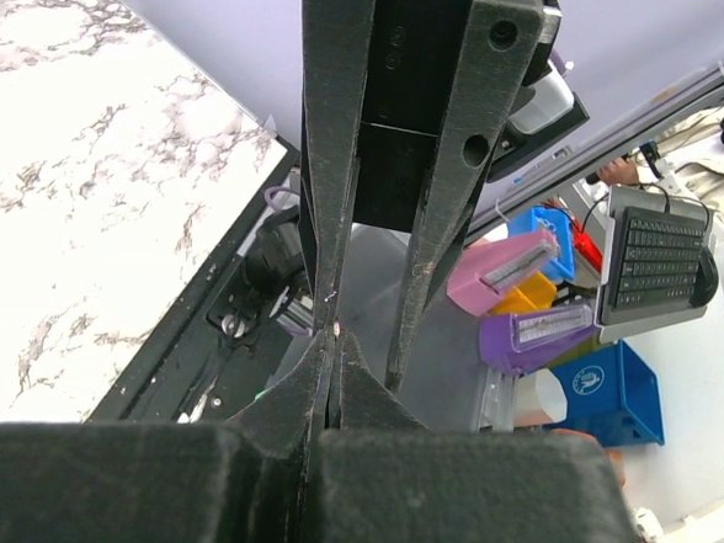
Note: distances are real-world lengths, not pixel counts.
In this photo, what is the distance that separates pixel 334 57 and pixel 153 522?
140mm

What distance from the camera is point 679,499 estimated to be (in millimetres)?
1973

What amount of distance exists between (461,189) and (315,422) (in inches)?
3.79

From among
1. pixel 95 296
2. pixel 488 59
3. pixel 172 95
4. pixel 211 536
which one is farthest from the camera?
pixel 172 95

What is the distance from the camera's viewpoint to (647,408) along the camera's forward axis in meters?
2.190

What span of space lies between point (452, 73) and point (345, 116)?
3.9cm

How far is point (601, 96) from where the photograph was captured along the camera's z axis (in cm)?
65.9

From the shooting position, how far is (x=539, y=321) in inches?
34.22

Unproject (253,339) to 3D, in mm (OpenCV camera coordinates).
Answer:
(-140, 87, 616)

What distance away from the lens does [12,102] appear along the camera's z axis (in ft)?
1.792

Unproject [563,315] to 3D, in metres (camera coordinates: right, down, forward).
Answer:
(0.352, 0.077, 0.842)

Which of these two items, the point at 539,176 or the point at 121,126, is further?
the point at 539,176

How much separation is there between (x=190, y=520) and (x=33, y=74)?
0.713 m

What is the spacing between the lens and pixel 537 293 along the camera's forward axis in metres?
1.018

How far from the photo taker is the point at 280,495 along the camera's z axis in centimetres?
4.9

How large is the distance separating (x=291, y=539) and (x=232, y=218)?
65.1 cm

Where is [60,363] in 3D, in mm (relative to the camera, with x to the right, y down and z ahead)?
(-300, 92, 471)

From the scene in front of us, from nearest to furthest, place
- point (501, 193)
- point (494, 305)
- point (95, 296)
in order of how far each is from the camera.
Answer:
point (95, 296), point (501, 193), point (494, 305)

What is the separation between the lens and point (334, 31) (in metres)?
0.141

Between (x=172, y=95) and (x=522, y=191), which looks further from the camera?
(x=522, y=191)

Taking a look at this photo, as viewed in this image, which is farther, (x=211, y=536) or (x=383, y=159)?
(x=383, y=159)

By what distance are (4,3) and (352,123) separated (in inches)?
26.77

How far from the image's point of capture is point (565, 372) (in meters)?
2.417
